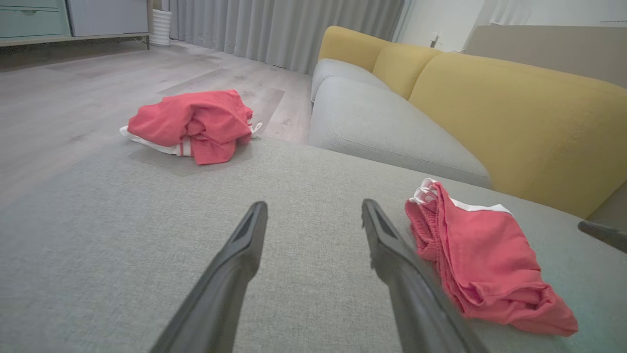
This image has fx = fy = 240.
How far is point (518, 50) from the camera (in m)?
1.19
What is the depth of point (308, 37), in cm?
331.1
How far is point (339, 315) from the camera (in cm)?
19.8
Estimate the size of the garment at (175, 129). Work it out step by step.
Real size ≈ 18.5 cm
Edges: (122, 134), (248, 124)
Apparent size = √((248 - 122)² + (134 - 124)²) = 126 px
